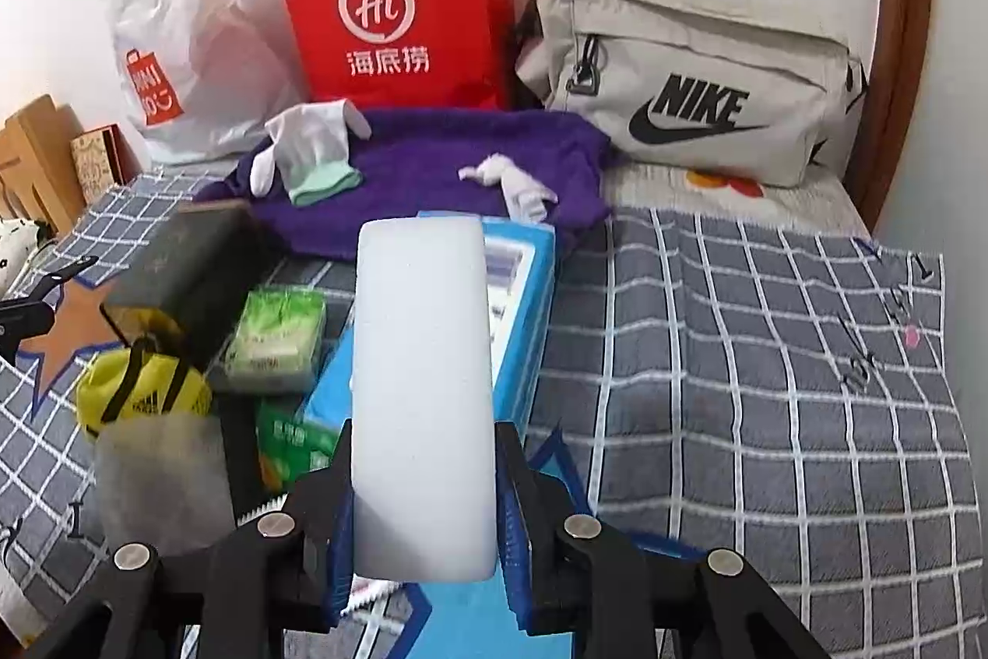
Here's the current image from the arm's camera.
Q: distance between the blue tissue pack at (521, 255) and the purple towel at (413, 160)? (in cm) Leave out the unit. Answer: 24.4
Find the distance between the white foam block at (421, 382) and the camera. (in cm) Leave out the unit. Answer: 10.4
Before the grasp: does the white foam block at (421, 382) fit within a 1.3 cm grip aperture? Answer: Nope.
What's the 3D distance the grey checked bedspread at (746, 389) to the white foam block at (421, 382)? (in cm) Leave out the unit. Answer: 23.0
